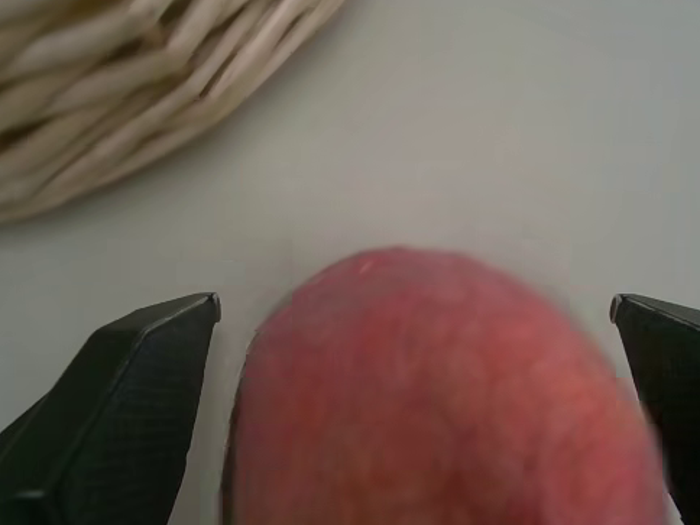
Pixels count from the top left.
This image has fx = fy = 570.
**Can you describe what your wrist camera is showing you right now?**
A rounded, pinkish-red object that looks like a peach fills the lower middle of the view, with a dark gripper finger on either side of it. Part of a light-coloured woven basket shows in the upper left corner. The background is a plain, pale surface.

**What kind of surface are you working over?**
A plain, pale grey-white surface

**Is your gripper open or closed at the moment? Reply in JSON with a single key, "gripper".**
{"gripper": "open"}

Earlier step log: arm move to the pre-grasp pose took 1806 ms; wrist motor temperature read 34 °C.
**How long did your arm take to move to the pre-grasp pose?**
The move to the pre-grasp pose took 1806 ms.

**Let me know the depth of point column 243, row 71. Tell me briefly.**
Roughly 11.0 centimeters.

